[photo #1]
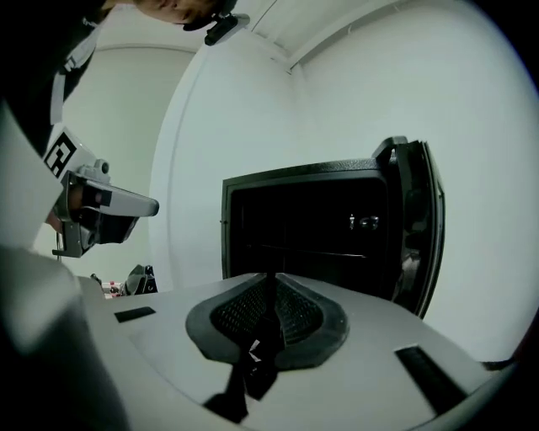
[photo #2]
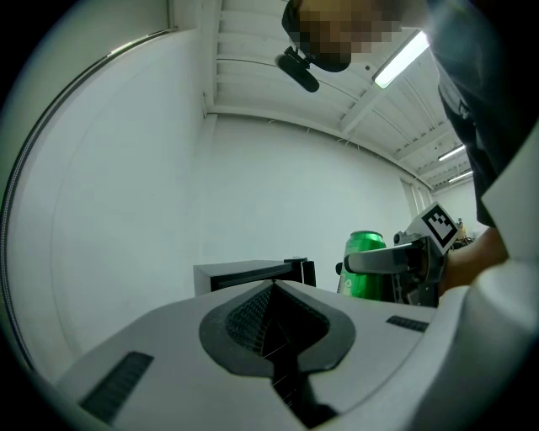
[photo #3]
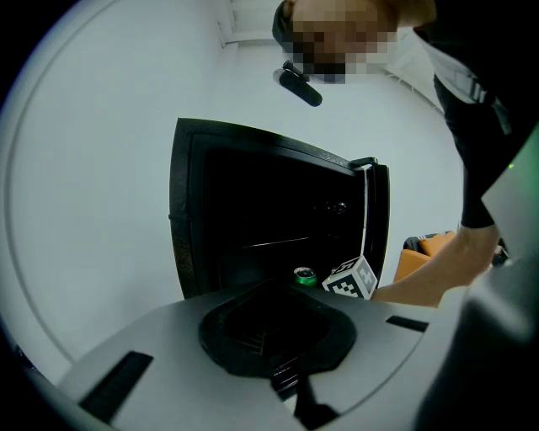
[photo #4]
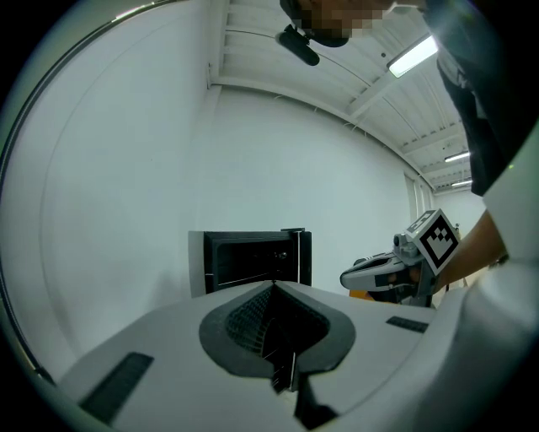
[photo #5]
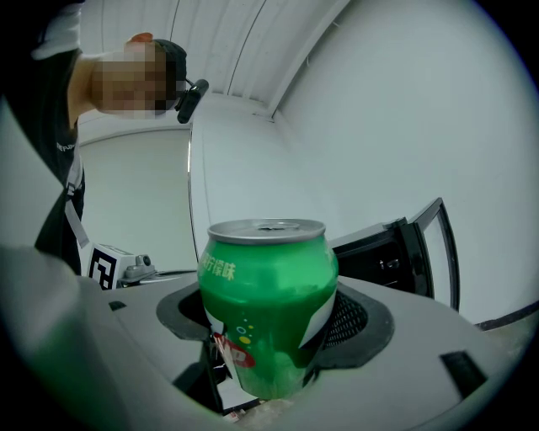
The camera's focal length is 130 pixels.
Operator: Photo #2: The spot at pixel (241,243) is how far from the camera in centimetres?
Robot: 110.5 centimeters
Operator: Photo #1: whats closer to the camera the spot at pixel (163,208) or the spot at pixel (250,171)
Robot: the spot at pixel (163,208)
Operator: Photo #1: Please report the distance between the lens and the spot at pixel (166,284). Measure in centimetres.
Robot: 52.4 centimeters
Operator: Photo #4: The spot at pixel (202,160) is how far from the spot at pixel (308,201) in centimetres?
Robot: 112.8 centimeters
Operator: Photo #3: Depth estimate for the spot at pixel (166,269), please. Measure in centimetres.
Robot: 35.4 centimeters
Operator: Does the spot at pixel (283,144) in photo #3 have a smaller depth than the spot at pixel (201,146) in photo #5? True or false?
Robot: true
